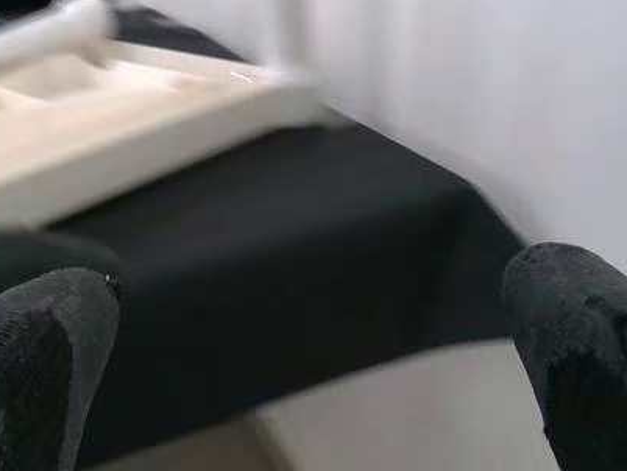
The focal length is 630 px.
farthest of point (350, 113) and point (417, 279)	Point (350, 113)
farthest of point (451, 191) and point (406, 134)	Point (406, 134)
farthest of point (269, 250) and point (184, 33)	Point (184, 33)
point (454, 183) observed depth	404 millimetres
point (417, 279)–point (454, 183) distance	65 millimetres
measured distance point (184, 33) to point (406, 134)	430 millimetres
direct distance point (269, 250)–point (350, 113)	200 millimetres
